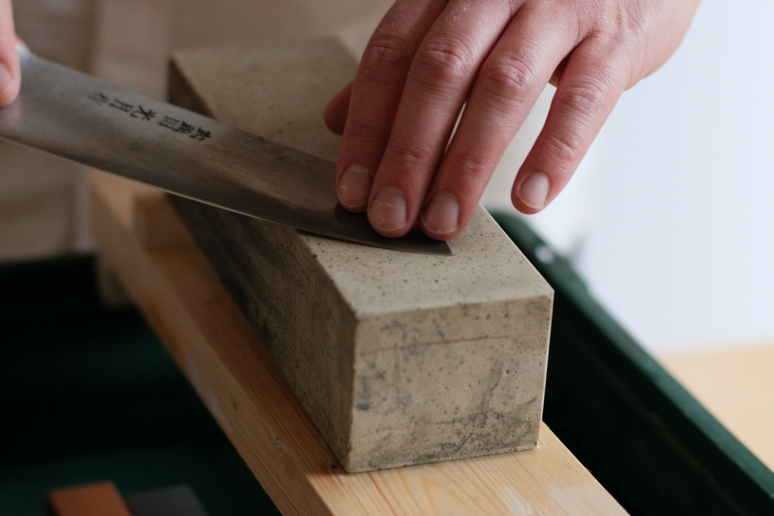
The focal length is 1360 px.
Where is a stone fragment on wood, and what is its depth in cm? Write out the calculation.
Pixel: (369, 301)
Edge pixels: (186, 53), (493, 452)
Size in the image = √((493 - 186)² + (452 - 53)²) = 503 px
Physical size ≈ 15.8 cm
Distance from the camera = focal length × physical size / size in the image = 1360 × 15.8 / 503 = 42.7 cm
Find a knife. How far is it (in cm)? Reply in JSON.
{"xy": [180, 152], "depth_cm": 46.3}
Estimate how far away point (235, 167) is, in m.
0.460
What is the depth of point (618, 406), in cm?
53.2
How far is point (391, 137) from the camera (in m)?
0.446
